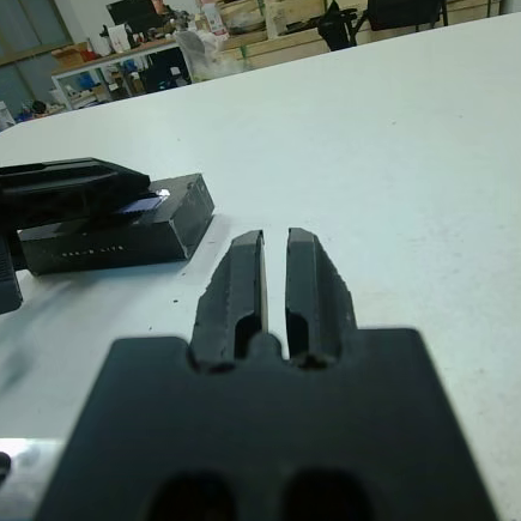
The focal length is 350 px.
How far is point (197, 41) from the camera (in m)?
2.525
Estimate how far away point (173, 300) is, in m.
0.186
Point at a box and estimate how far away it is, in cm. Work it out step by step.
Position in the image: (129, 235)
Opposite edges: (23, 250), (212, 212)
Apparent size = sqrt((212 - 23)^2 + (250 - 212)^2) = 193 px
True size ≈ 12.3 cm
Distance = focal length * true size / apparent size = 350 * 12.3 / 193 = 22.3 cm
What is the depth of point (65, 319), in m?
0.195
